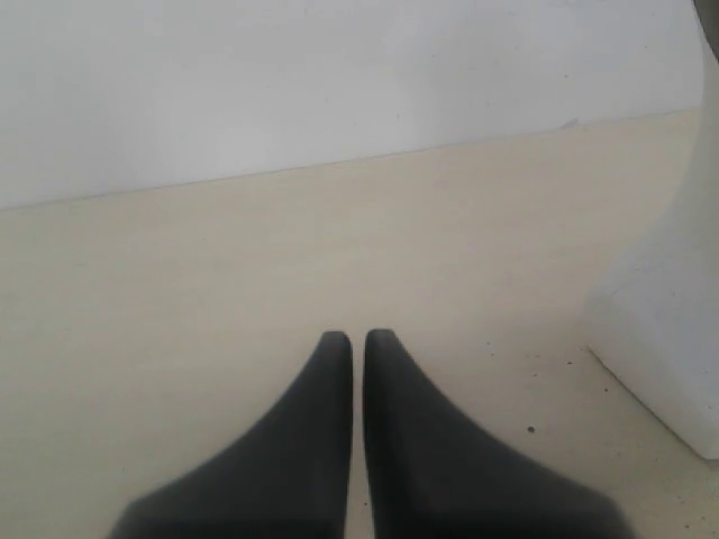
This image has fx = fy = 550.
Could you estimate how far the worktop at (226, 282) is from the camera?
45.3 centimetres.
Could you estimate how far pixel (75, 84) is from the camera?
55.2 centimetres.
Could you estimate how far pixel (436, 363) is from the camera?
35.3 centimetres.
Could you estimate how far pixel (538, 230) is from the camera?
47.9 centimetres.
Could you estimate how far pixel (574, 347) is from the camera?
35.6 centimetres.
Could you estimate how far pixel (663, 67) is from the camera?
62.0 centimetres.
